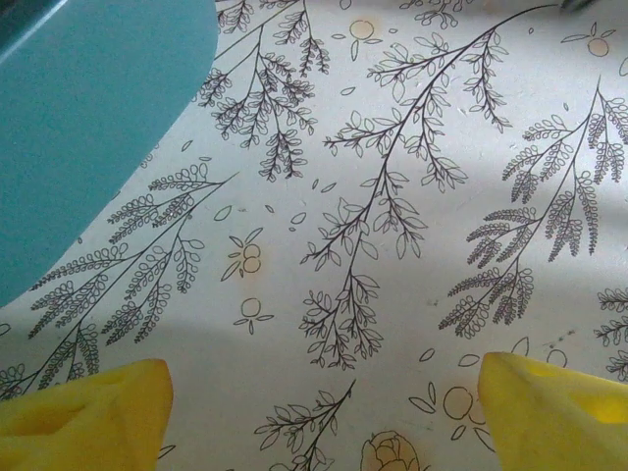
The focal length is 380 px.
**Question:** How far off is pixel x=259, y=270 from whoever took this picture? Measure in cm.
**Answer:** Estimated at 11.5 cm.

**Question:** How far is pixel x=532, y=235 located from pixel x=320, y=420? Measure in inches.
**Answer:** It's about 3.4 in.

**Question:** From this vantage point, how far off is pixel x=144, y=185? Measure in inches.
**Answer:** 4.8 in.

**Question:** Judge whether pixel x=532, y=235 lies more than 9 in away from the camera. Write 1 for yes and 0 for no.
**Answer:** 0

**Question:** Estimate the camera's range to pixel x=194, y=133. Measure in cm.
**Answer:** I'd estimate 12.7 cm.

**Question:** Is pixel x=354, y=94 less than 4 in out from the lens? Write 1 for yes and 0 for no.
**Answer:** 0

